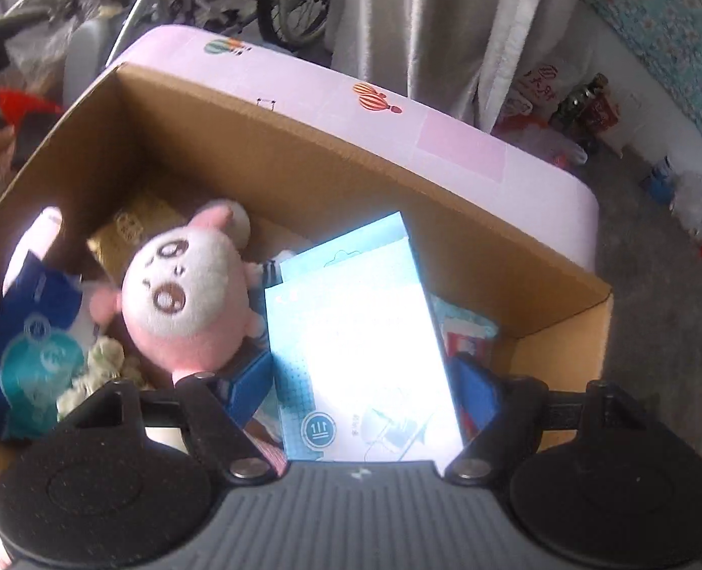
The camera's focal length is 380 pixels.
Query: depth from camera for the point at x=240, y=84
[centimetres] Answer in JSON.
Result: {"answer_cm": 35.6}
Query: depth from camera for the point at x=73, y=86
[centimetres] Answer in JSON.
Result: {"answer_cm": 47.8}
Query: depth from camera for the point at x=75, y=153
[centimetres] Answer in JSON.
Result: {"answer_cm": 20.6}
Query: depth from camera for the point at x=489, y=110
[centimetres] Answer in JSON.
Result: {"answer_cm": 62.6}
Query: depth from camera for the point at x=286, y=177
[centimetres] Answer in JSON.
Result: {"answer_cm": 24.8}
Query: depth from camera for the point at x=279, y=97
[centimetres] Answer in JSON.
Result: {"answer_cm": 36.0}
